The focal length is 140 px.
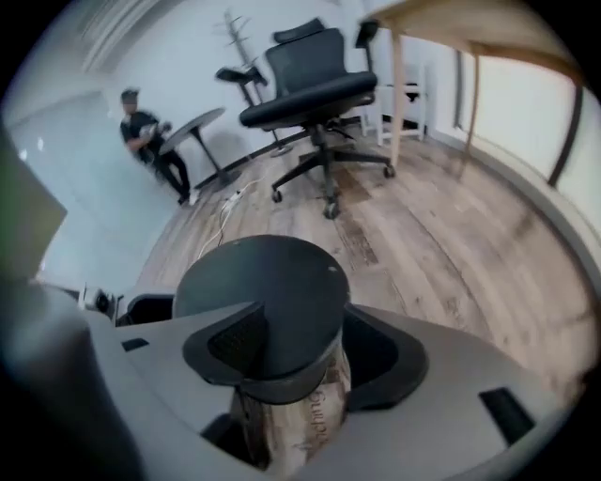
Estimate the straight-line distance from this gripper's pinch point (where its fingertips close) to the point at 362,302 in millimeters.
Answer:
313

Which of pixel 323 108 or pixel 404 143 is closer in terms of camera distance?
pixel 323 108

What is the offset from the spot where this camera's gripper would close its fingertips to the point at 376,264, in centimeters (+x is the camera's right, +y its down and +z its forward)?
(22.5, 3.4, 28.9)

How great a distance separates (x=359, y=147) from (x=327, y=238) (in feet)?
3.02

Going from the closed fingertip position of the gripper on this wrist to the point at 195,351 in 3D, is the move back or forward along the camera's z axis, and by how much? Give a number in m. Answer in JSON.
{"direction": "back", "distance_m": 0.073}

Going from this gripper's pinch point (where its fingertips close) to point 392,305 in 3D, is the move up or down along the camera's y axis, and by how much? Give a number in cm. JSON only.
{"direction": "down", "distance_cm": 12.8}

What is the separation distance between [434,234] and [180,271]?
4.158ft

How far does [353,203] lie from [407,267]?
34.7 centimetres

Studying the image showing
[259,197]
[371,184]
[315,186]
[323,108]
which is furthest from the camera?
[259,197]

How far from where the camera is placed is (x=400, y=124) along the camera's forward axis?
46.1 centimetres

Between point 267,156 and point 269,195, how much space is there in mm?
1072

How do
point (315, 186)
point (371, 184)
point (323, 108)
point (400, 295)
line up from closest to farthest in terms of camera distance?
point (400, 295)
point (323, 108)
point (371, 184)
point (315, 186)

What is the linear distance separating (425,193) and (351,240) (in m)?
0.42

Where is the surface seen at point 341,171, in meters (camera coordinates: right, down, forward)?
(0.233, -0.393, 0.817)

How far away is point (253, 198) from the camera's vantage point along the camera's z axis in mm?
952

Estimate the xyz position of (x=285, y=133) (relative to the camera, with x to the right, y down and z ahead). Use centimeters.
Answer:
(-24.7, -136.2, 166.7)

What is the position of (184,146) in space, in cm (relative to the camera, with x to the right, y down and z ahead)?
(-166.6, -125.3, 145.0)

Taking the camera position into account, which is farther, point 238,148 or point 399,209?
point 238,148

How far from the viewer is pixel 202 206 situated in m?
1.30

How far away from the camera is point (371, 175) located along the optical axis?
2.289 ft

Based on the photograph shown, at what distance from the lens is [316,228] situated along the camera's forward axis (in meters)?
0.57

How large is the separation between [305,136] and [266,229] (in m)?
1.71

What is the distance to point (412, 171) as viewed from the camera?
614mm

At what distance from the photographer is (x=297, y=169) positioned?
28.56 inches

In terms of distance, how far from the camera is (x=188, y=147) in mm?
1486

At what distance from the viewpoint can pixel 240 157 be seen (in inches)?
69.88

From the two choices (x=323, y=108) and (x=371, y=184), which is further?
(x=371, y=184)
